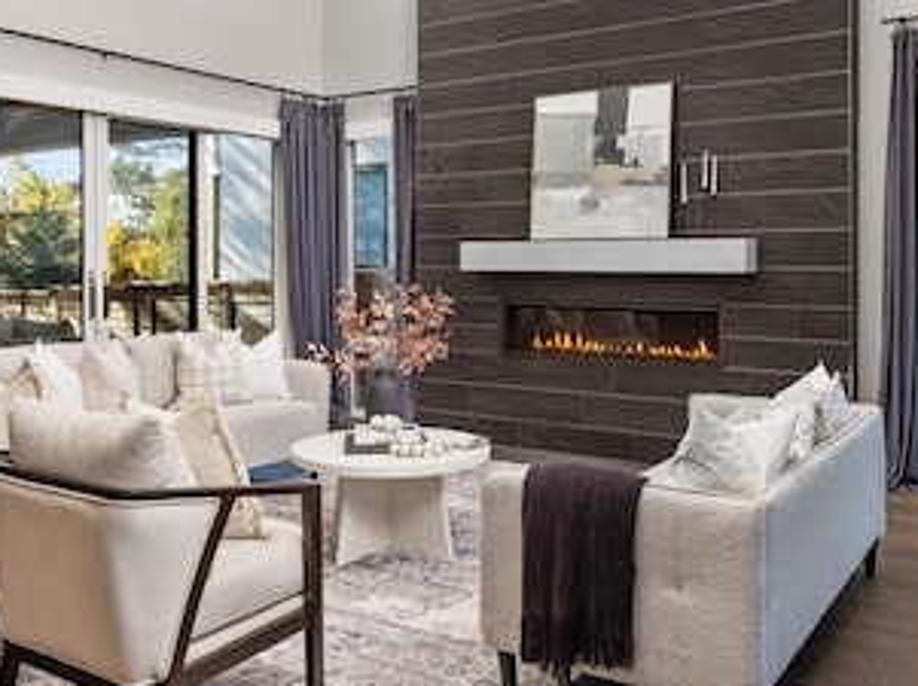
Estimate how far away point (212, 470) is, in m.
2.84
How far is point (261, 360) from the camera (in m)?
5.85
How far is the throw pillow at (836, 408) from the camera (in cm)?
335.4
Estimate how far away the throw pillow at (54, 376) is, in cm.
453.5
